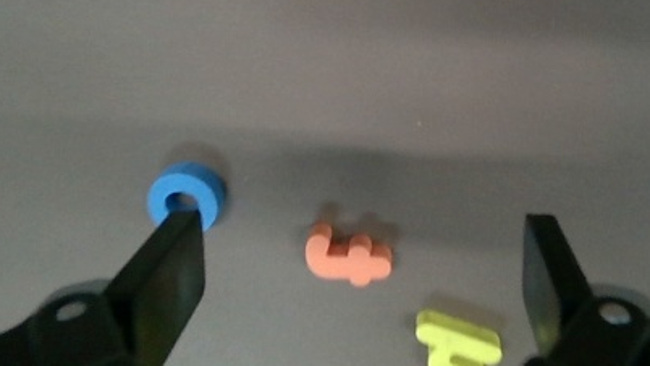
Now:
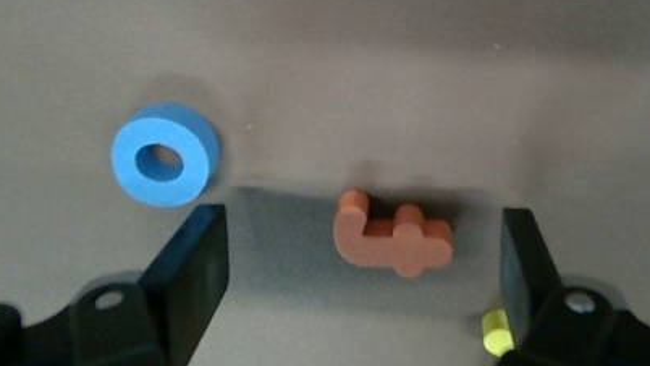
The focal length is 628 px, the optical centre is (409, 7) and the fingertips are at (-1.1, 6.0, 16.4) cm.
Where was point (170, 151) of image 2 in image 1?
[188, 196]
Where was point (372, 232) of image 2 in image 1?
[333, 252]
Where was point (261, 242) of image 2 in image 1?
[253, 260]
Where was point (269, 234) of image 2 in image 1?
[259, 254]
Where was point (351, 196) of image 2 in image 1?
[318, 227]
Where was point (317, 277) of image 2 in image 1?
[294, 286]
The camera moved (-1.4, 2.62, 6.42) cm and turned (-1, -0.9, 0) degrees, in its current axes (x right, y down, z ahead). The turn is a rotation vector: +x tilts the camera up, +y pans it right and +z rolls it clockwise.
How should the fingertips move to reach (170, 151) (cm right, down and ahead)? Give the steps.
Match in image 1: (188, 196)
Lens distortion: small, but the point shifts too little to triangulate reliably
Depth ≈ 15.7 cm
Right of the camera = (x − centre x) × depth / focal length = (170 − 409) × 15.7 / 628 = -6.0 cm
Down from the camera = (y − centre y) × depth / focal length = (151 − 7) × 15.7 / 628 = 3.6 cm
Offset = (right, down, depth) − fingertips = (-6.0, 3.6, 15.7) − (-1.1, 6.0, 16.4) = (-4.9, -2.4, -0.7) cm
Between the fingers? no
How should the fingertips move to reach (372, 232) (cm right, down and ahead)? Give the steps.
Match in image 1: (333, 252)
Lens distortion: small
Corrected for the turn = (333, 252) rotated by (1, 0.9, 0) degrees = (343, 239)
Shift in x = 343 − 372 = -29 px
Pixels from centre = 343 − 409 = -66 px
Depth = (focal length × move right − pixels from centre × move ahead) / shift = (628 × (-1.4) − (-66) × 6.42) / (-29) = (-879.2 − (-423.72)) / (-29) = -455.48 / (-29) = 15.7 cm
Right of the camera = (x − centre x) × depth / focal length = (372 − 409) × 15.7 / 628 = -0.9 cm
Down from the camera = (y − centre y) × depth / focal length = (232 − 7) × 15.7 / 628 = 5.6 cm
Offset = (right, down, depth) − fingertips = (-0.9, 5.6, 15.7) − (-1.1, 6.0, 16.4) = (0.2, -0.4, -0.7) cm
Between the fingers? yes
